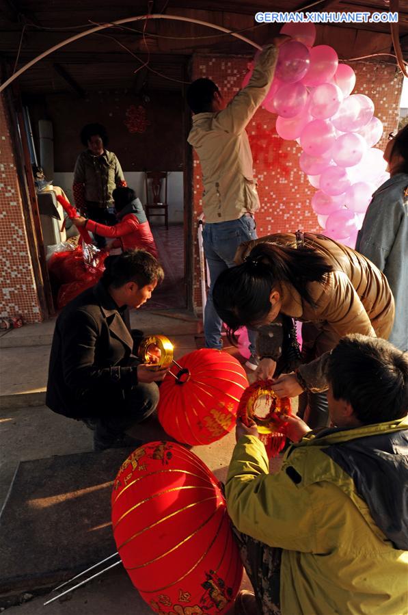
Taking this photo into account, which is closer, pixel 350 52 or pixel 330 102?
pixel 330 102

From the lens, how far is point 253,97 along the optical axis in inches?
112

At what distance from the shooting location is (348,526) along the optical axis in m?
1.07

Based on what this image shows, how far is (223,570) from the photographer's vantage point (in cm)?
155

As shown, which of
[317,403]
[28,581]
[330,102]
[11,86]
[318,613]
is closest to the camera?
[318,613]

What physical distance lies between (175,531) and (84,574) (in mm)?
762

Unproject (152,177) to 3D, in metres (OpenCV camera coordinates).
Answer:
(-1.31, -3.27, 9.66)

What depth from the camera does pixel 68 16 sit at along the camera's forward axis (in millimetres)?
3408

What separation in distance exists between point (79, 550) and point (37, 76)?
24.2ft

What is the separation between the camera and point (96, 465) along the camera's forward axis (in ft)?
7.98

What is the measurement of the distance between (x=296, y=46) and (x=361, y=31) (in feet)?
4.96

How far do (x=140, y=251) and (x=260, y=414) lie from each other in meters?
1.61

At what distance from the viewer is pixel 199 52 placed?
373 cm

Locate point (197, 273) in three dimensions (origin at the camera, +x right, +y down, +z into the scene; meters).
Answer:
(-0.07, -0.40, 4.55)

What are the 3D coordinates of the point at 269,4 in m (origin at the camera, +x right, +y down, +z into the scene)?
(0.57, -2.63, 3.33)

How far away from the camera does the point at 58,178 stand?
31.0 ft

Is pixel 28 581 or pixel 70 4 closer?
pixel 28 581

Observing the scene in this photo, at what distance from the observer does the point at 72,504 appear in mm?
2178

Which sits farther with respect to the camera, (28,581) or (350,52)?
(350,52)

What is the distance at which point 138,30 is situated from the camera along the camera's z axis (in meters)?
3.49

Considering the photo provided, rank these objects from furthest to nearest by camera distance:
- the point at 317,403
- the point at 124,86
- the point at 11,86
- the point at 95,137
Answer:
the point at 124,86, the point at 95,137, the point at 11,86, the point at 317,403

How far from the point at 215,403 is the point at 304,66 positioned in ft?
8.58

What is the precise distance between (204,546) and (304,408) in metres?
1.36
